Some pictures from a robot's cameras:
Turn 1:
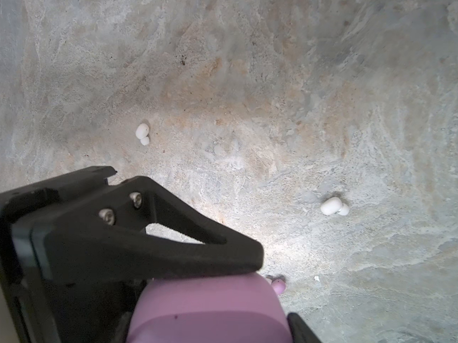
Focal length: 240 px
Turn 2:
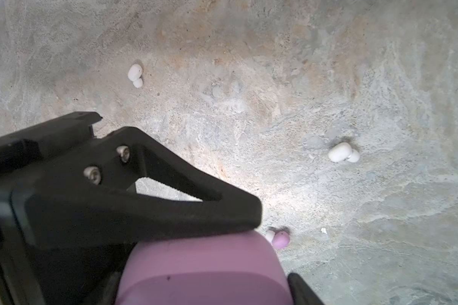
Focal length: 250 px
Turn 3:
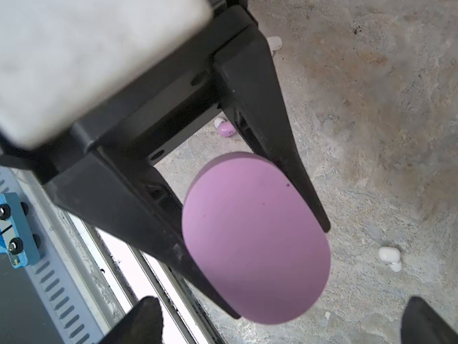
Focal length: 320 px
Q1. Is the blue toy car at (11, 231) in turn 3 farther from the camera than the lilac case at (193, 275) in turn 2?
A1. Yes.

